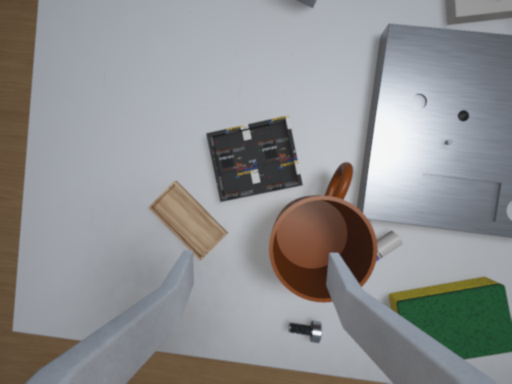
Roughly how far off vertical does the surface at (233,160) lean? 90 deg
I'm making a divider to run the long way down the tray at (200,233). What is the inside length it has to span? 0.08 metres
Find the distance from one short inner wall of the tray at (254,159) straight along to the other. 0.08 metres
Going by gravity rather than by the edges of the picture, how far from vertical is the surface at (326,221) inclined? 90 deg
